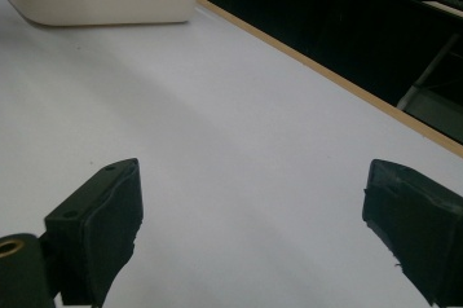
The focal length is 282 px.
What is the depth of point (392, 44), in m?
1.417
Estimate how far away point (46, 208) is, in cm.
16.7
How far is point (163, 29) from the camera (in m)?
0.417
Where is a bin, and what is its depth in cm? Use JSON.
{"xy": [104, 12], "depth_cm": 35.3}
